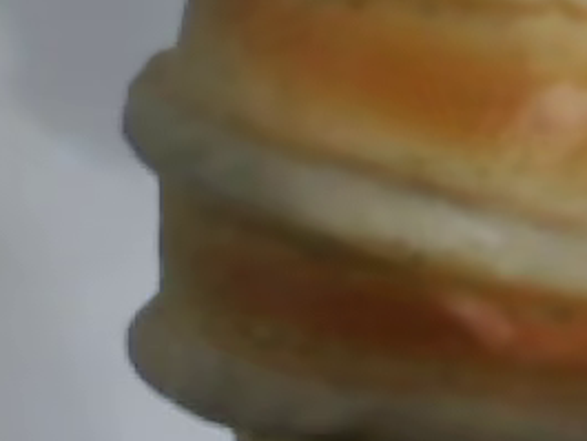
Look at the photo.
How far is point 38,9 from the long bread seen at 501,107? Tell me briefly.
roughly 11.9 inches
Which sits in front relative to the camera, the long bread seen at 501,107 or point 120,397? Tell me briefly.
The long bread seen at 501,107, I think.
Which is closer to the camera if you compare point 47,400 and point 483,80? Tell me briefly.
point 483,80
